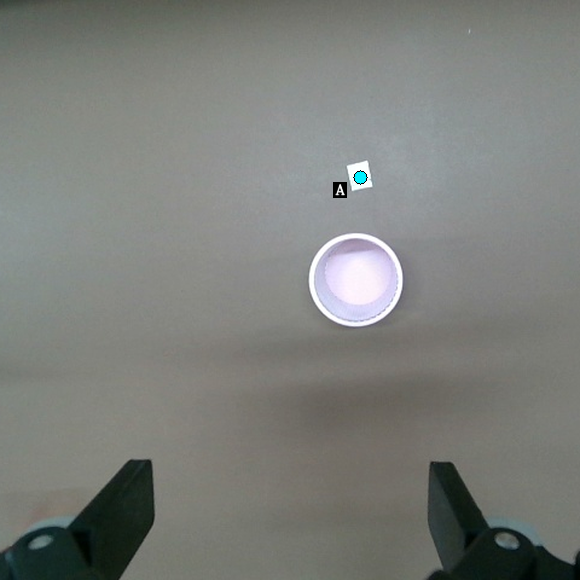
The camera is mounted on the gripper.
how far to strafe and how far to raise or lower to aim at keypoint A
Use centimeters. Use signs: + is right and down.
[5.3, -16.2]
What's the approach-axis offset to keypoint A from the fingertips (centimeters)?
37.4
